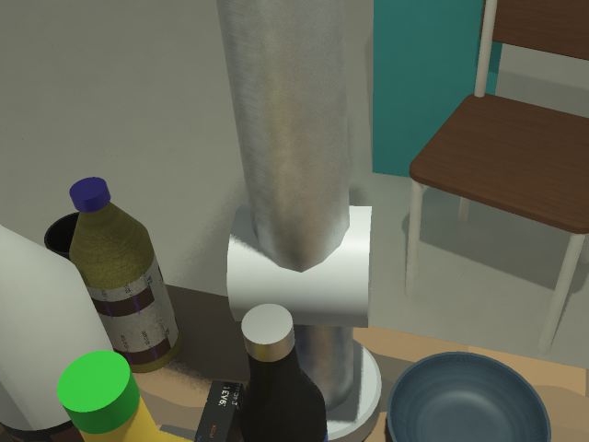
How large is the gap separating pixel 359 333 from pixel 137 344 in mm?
220

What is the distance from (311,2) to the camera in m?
0.31

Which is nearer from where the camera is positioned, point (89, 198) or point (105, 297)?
point (89, 198)

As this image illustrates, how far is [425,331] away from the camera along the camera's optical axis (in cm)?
170.6

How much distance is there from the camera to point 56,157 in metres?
2.47

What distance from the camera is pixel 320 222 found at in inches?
15.62

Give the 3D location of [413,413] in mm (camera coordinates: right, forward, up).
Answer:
(107, 560, -172)

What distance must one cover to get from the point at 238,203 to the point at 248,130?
5.967 feet

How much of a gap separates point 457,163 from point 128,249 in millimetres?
1114

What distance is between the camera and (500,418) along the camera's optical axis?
55.4 centimetres

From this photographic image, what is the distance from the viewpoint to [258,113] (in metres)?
0.35

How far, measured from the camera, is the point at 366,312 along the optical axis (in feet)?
1.40

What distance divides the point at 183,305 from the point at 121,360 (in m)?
0.42

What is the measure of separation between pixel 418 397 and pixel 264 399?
0.738ft

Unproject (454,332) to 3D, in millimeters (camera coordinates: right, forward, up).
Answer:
(432, 1693, -303)

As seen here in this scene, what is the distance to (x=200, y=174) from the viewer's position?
91.01 inches

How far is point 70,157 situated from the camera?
246.1 centimetres

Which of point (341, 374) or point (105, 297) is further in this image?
point (105, 297)

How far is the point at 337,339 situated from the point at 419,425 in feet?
0.46

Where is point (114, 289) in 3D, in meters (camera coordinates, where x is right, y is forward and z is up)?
(-0.156, 0.544, -0.059)
